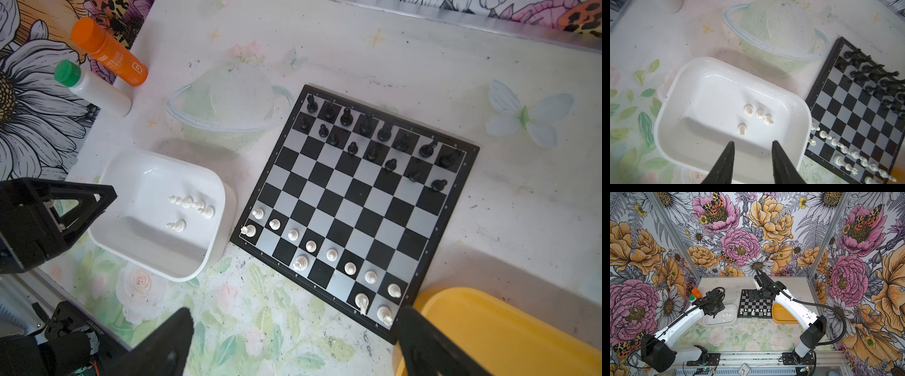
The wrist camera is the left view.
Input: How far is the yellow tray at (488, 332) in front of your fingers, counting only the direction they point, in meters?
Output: 0.108 meters
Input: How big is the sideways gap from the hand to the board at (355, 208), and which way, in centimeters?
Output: 9.4 centimeters right
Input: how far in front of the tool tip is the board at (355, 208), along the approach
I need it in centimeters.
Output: 21.7 centimeters
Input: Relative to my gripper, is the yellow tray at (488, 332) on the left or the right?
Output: right
